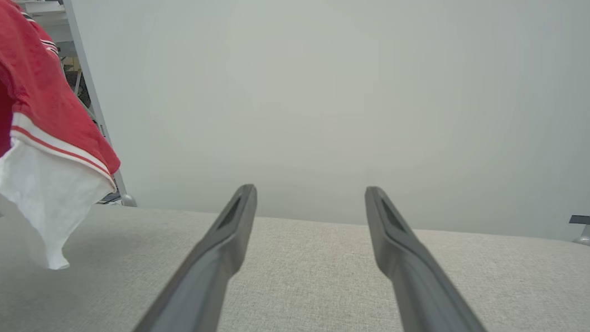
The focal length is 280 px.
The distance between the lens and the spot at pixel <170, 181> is 30 in.
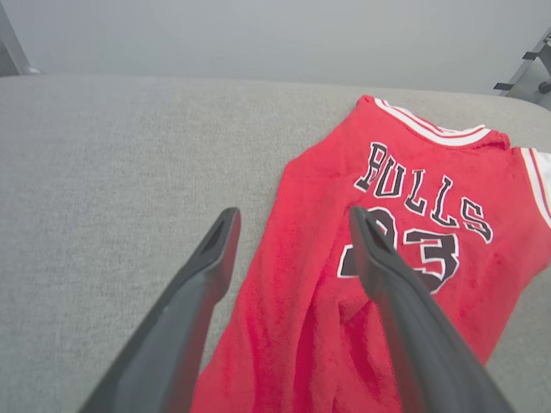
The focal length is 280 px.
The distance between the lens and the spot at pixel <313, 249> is 8 in.
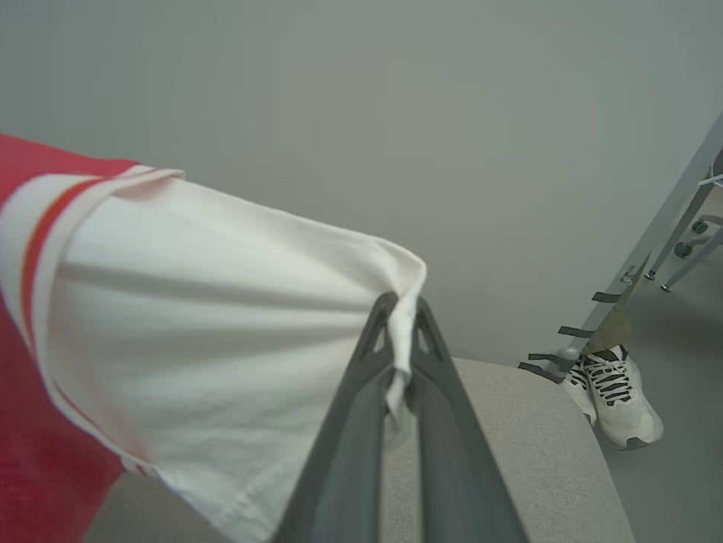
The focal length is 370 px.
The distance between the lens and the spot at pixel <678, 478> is 30 in.
